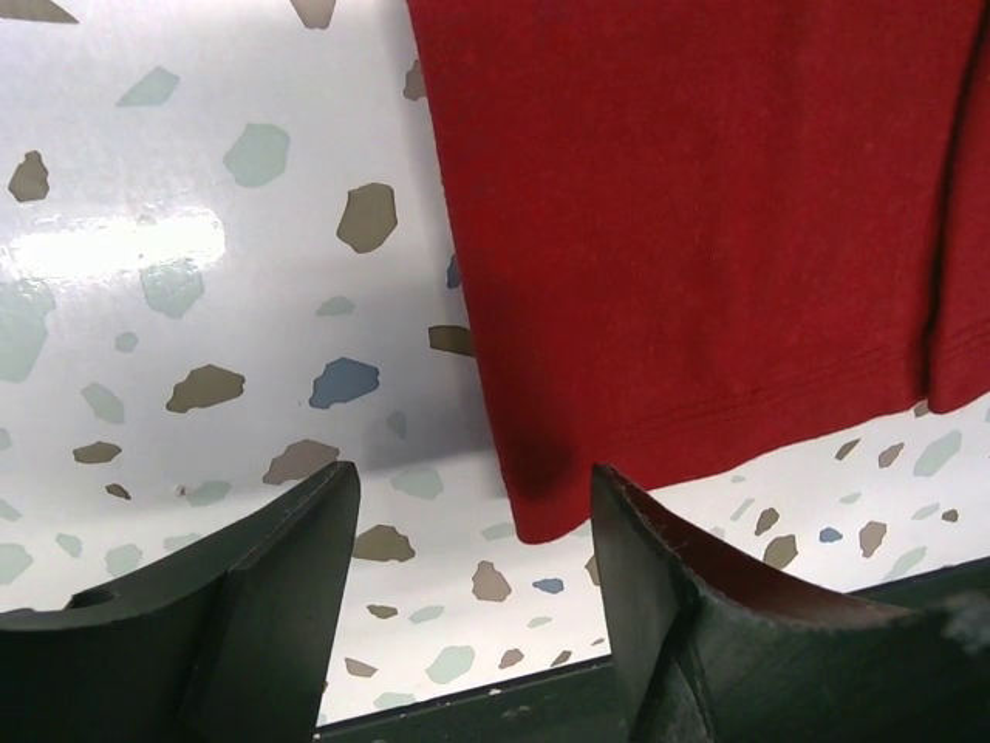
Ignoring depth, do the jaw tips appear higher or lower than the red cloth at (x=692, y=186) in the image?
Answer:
Lower.
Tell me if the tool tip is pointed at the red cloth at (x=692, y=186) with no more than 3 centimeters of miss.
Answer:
No.
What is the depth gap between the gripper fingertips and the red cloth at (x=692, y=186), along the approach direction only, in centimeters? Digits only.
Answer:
4.7
